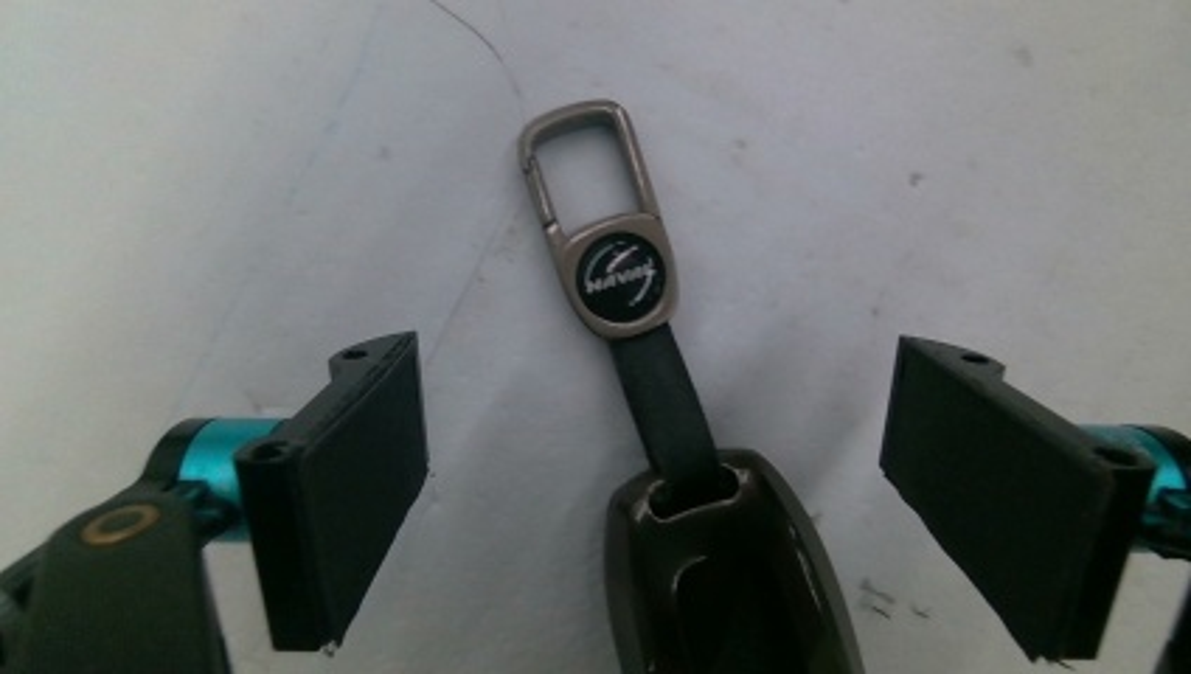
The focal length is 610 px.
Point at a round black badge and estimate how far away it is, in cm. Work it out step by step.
Location: (622, 268)
Edges: (577, 278), (664, 278)
Span in pixels = 664 - 577 = 87 px
Physical span ≈ 1.5 cm
Depth = focal length · physical span / span in pixels = 610 · 1.5 / 87 = 10.5 cm
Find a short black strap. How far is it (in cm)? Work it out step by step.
Location: (650, 369)
Edges: (638, 334), (698, 495)
Span in pixels = √((698 - 638)² + (495 - 334)²) = 172 px
Physical span ≈ 2.9 cm
Depth = focal length · physical span / span in pixels = 610 · 2.9 / 172 = 10.3 cm
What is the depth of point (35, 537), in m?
0.112
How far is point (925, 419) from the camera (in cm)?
8.4
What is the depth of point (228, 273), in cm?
11.1
